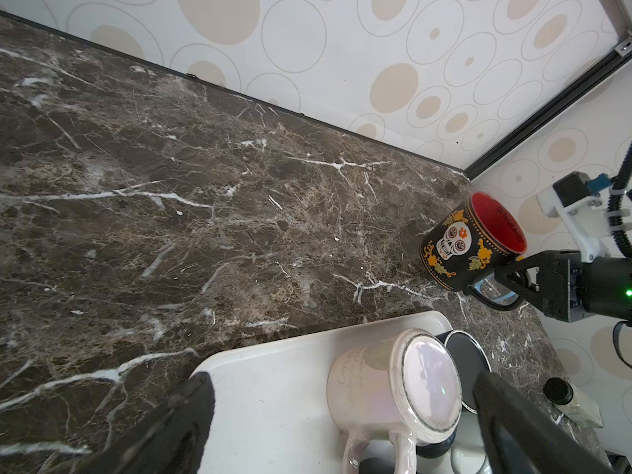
The distance from the gripper fingertips to the skull mug at pixel (462, 246) is what?
Answer:
319 millimetres
